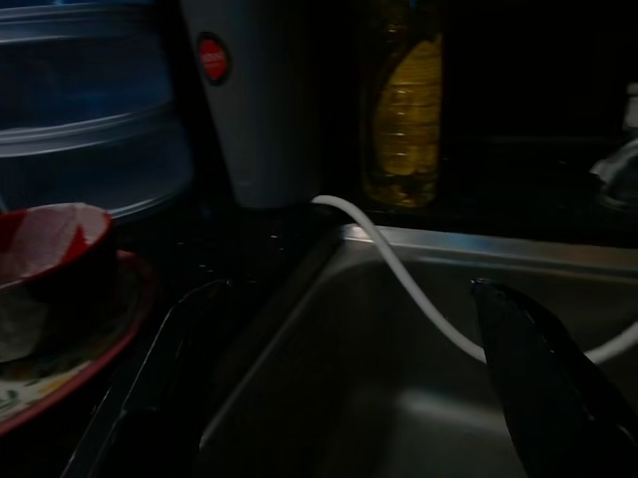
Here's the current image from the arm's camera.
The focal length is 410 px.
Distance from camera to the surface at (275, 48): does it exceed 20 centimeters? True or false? True
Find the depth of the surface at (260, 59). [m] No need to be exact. 0.37
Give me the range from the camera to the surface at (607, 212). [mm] 363
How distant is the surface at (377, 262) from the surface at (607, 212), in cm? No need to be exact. 21
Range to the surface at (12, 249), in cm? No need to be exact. 30
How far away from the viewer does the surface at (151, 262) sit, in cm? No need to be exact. 37
